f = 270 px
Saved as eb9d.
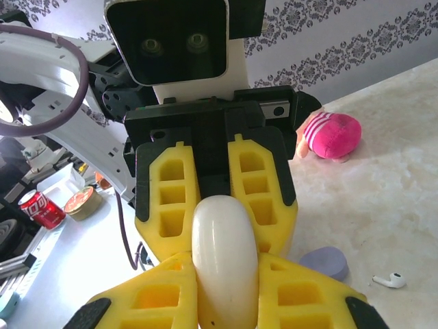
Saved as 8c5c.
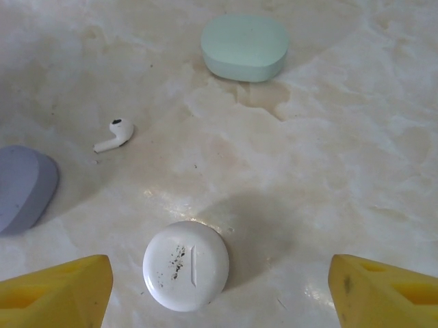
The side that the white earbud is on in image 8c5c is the left.
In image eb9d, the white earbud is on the right.
